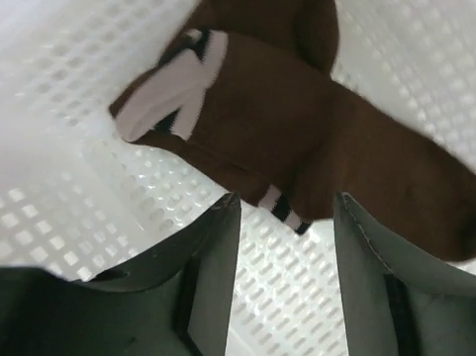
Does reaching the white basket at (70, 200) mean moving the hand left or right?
left
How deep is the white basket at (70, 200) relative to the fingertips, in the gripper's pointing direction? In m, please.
0.04 meters
